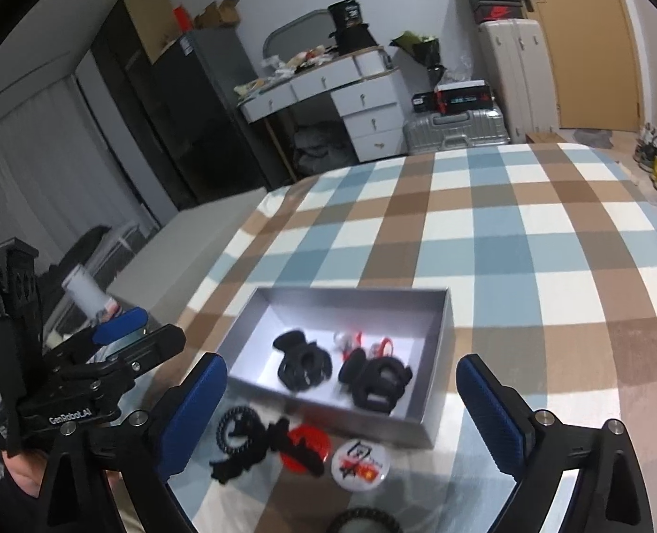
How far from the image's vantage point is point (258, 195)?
23.11 inches

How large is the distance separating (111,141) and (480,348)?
11.151 ft

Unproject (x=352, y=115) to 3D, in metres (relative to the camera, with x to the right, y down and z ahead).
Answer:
(0.123, -0.827, 1.421)

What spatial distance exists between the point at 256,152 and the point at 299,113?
45.6 cm

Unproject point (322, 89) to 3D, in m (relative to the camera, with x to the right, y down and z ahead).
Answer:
(-0.042, -0.944, 1.338)

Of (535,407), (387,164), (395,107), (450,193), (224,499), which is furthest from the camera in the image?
(395,107)

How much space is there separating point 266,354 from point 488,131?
120.1cm

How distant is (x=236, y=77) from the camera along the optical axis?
162.9 centimetres

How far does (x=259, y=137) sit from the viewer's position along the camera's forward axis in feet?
5.944

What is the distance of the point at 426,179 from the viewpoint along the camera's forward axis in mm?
446

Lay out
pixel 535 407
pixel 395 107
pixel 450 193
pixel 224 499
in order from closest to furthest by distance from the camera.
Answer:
1. pixel 535 407
2. pixel 224 499
3. pixel 450 193
4. pixel 395 107

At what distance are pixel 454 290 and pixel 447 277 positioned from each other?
21mm

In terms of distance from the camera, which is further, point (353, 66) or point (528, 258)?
point (353, 66)

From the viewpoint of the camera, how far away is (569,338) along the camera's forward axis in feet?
0.541

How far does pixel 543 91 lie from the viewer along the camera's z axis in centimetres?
87.3

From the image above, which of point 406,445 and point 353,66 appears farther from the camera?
point 353,66

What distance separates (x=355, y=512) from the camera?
0.138 metres

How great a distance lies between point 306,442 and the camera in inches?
7.46

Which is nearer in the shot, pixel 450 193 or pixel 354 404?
pixel 354 404

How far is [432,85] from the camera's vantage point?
4.519 ft

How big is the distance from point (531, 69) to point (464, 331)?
137.8cm

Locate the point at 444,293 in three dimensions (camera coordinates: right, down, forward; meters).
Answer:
(0.079, 0.018, 0.186)

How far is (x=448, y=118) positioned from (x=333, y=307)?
1.137 metres
